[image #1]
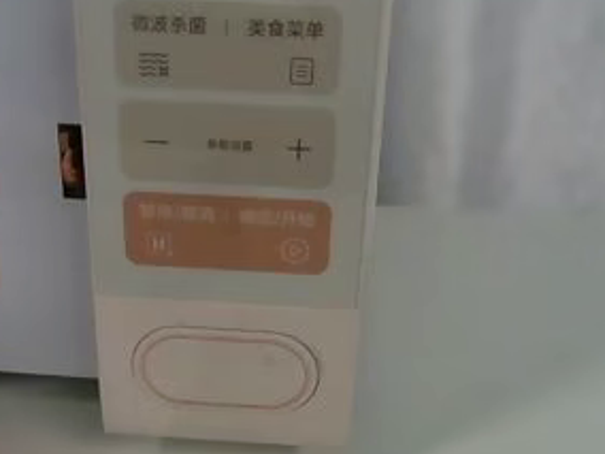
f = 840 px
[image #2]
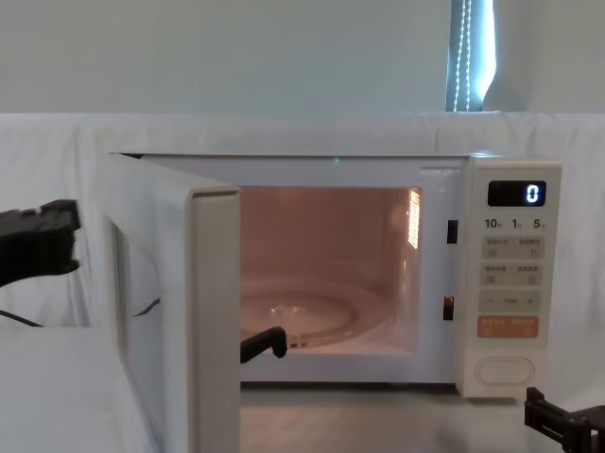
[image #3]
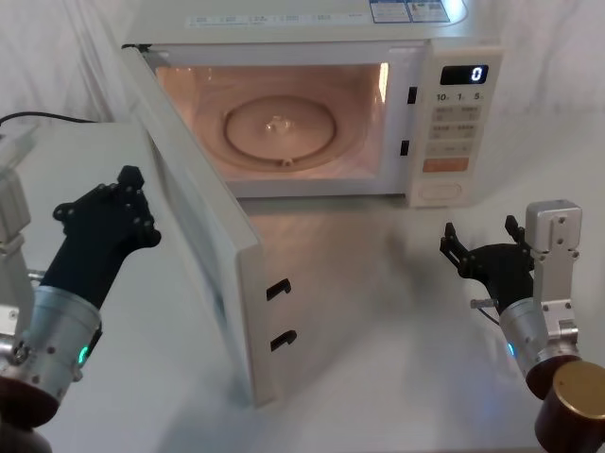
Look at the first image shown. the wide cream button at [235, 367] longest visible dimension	5.7 cm
